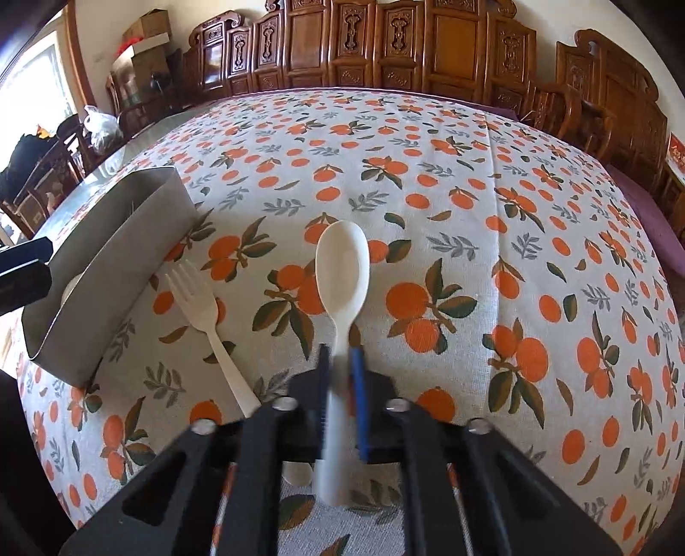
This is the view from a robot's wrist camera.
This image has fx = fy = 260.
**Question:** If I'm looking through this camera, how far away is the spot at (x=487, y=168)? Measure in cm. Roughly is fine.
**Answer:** 24 centimetres.

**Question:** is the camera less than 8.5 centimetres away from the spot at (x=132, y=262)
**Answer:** No.

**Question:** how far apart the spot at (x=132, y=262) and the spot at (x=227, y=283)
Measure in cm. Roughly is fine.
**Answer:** 9 centimetres.

